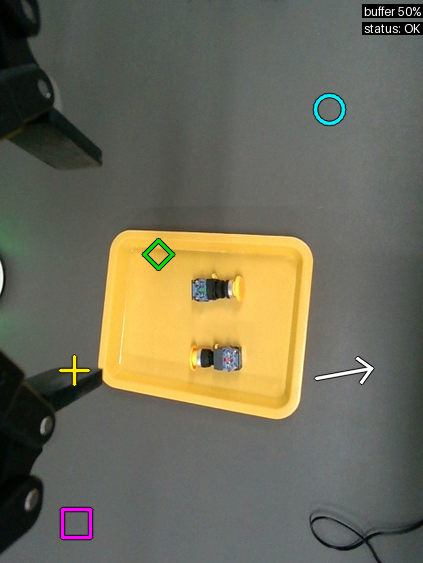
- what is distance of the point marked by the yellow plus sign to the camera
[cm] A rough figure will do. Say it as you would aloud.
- Fourteen centimetres.
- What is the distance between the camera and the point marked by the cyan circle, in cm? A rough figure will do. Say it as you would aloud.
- Fifty-two centimetres.
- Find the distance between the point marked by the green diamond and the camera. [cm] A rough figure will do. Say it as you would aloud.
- Fifty-nine centimetres.
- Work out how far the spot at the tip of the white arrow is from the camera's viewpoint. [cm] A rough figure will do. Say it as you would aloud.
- Forty-eight centimetres.
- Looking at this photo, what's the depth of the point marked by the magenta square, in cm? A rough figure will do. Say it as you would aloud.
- Sixty-one centimetres.
